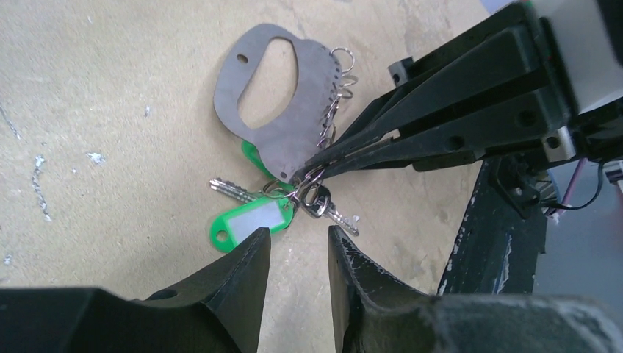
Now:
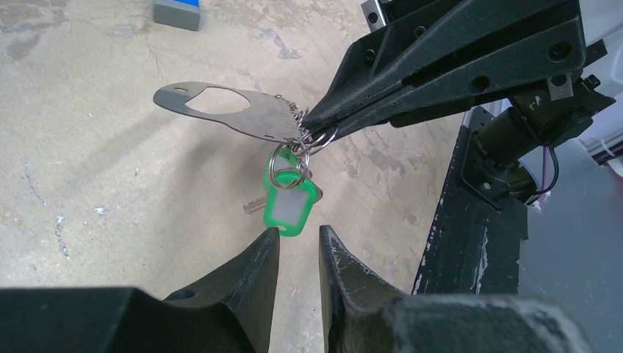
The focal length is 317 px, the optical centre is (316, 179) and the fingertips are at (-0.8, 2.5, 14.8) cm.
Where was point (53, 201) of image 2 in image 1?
[31, 135]
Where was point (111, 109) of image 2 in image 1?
[118, 19]
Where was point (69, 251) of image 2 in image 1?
[50, 207]
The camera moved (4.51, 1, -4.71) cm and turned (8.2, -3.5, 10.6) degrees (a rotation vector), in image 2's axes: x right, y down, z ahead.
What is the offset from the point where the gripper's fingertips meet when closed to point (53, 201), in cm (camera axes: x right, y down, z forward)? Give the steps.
Same point in image 1: (31, 135)
Lens distortion: small
With the camera's turn undone = (31, 135) rotated by (-8.2, 3.5, -10.6) degrees = (65, 230)
Disparity in y = 230 - 201 = 29 px
Pixels from centre = 230 - 179 = 51 px
Depth = (focal length * move down - pixels from centre * move ahead) / disparity = (317 * 1 - 51 * (-4.71)) / 29 = (317 - (-240.21)) / 29 = 557.21 / 29 = 19.2 cm
Right of the camera ≈ -16.1 cm
Down from the camera ≈ 1.4 cm
From the fingertips = (right, down, depth) - fingertips = (-16.1, 1.4, 19.2) - (-0.8, 2.5, 14.8) = (-15.3, -1.1, 4.4) cm
If I closed now, would that point be between the fingertips? no
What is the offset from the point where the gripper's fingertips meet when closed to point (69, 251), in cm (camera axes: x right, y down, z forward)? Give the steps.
Same point in image 1: (50, 207)
Lens distortion: small
With the camera's turn undone = (50, 207) rotated by (-8.2, 3.5, -10.6) degrees = (87, 298)
Disparity in y = 298 - 251 = 47 px
Pixels from centre = 298 - 179 = 119 px
Depth = (focal length * move down - pixels from centre * move ahead) / disparity = (317 * 1 - 119 * (-4.71)) / 47 = (317 - (-560.49)) / 47 = 877.49 / 47 = 18.7 cm
Right of the camera ≈ -14.8 cm
Down from the camera ≈ 4.3 cm
From the fingertips = (right, down, depth) - fingertips = (-14.8, 4.3, 18.7) - (-0.8, 2.5, 14.8) = (-14.0, 1.8, 3.9) cm
If I closed now, would that point be between the fingertips? no
